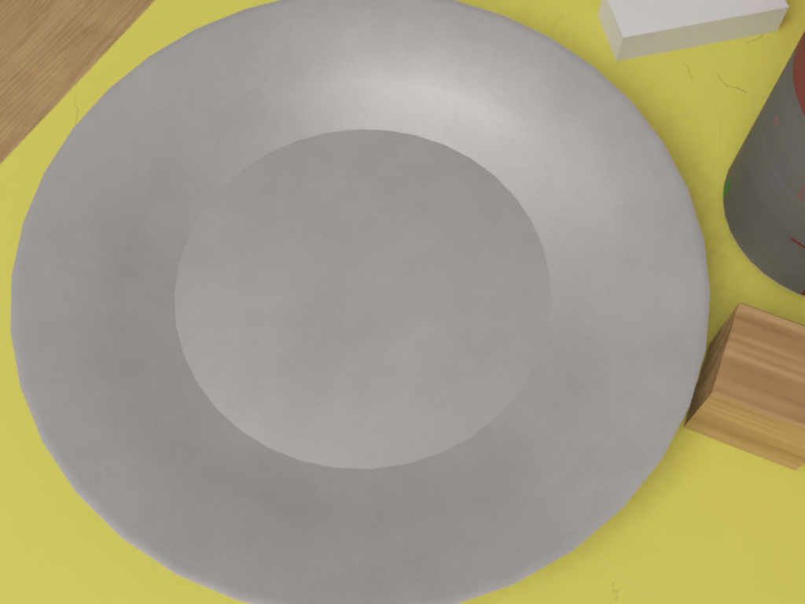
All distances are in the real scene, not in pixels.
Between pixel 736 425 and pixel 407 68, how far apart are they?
173mm

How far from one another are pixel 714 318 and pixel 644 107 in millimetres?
90

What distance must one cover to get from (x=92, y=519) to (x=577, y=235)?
0.186 m

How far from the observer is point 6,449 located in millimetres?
323

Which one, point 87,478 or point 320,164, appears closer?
point 87,478

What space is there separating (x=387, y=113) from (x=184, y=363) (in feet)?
0.393

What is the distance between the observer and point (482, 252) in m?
0.349

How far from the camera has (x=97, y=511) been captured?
0.290 metres

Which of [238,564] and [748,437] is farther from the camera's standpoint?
[748,437]

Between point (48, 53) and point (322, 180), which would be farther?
point (48, 53)

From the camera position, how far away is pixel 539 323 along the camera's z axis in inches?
13.30

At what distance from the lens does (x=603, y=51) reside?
15.42 inches

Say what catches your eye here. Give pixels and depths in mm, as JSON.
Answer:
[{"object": "plate", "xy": [359, 303], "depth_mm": 341}]

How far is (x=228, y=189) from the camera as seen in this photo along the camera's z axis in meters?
0.360

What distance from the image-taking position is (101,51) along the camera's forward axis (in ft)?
4.817

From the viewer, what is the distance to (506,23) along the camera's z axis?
366mm

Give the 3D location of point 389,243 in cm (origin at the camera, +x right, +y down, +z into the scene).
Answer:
(-0.5, -2.1, 35.1)

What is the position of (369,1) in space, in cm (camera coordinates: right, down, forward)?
(-1.2, -11.2, 37.2)
